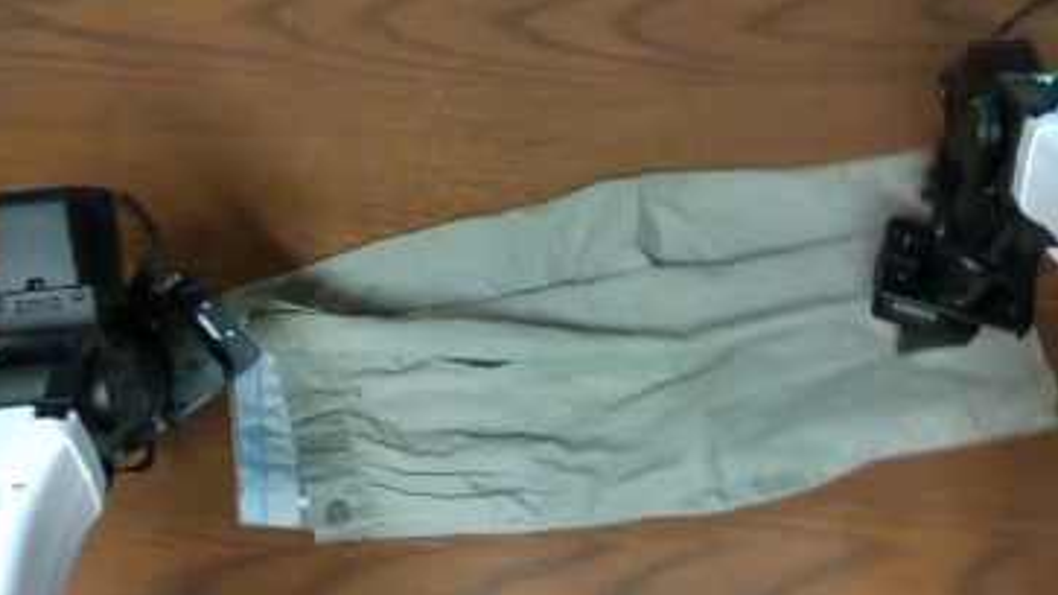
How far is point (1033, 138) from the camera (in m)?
0.682
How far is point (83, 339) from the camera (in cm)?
57.2
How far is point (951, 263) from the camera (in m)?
0.829
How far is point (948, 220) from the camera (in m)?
0.828
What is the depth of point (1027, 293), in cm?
87.4
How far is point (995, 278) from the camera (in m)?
0.821
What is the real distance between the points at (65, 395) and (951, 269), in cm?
53.8
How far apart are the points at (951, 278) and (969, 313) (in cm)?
3.7
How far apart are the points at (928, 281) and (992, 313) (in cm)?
4.8
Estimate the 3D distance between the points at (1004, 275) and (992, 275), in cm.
0.7
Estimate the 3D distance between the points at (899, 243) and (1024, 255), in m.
0.100
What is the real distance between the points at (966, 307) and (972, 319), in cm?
1.1
